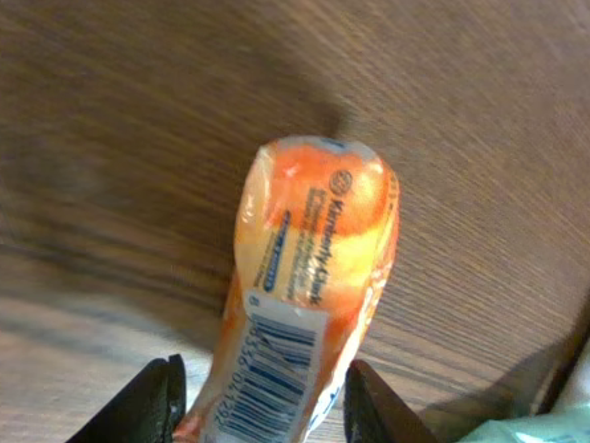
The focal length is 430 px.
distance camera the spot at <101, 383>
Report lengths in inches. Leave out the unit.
4.3

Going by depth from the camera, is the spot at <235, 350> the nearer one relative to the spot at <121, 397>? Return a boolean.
False

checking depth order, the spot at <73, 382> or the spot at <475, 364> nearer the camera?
spot at <73, 382>

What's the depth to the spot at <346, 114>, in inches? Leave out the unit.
5.0

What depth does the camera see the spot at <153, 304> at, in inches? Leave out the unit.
4.3

